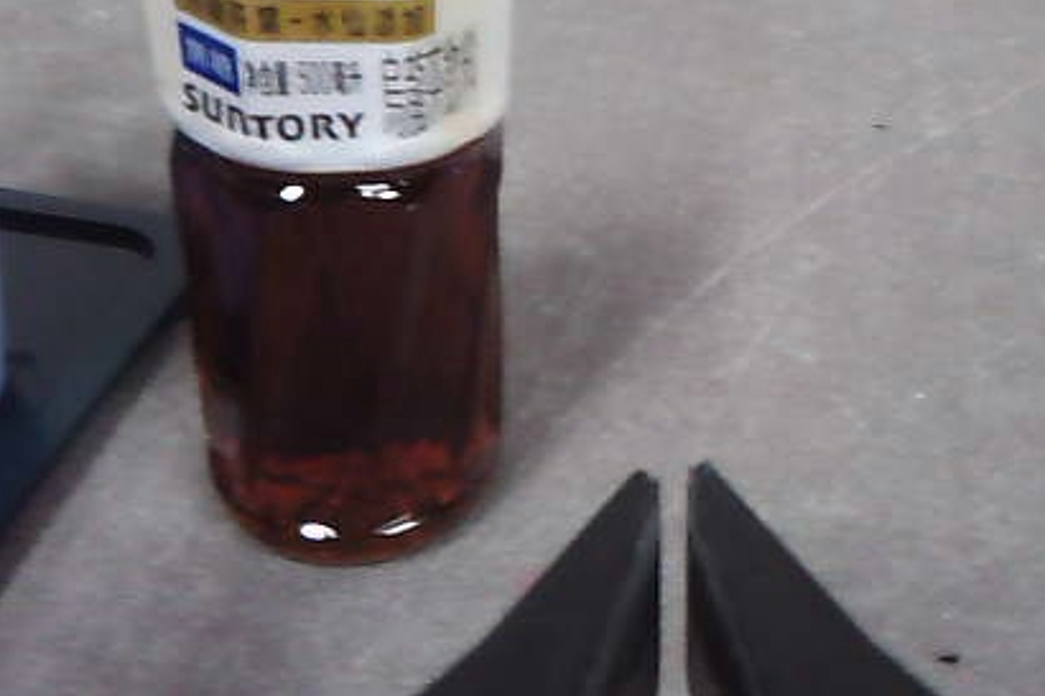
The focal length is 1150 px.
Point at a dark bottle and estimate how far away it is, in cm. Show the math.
Position in the image: (330, 110)
Edge pixels: (161, 93), (508, 93)
Size in pixels = 508 − 161 = 347 px
True size ≈ 5.9 cm
Distance from the camera = focal length × true size / size in pixels = 1150 × 5.9 / 347 = 19.6 cm
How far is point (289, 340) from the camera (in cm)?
21.6
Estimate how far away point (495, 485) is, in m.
0.273
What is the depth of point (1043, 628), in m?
0.259
